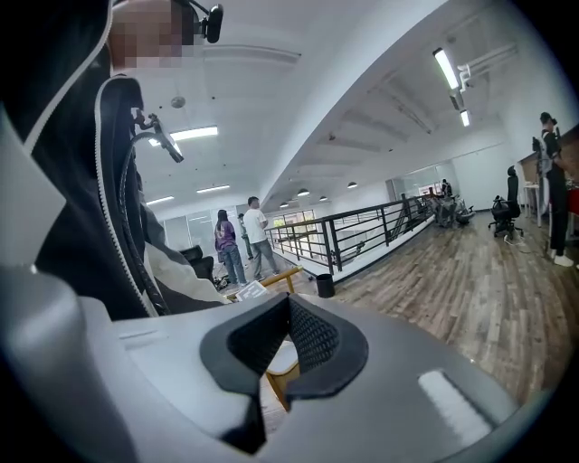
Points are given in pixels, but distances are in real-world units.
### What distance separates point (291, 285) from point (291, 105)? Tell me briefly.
Around 2.69 m.

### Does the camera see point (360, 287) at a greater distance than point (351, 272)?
no

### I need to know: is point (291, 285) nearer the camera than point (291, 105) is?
yes

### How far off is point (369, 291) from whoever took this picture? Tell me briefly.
Looks like 1.45 m.

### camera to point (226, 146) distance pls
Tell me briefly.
3.43 m or so.

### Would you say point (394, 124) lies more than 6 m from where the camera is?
no

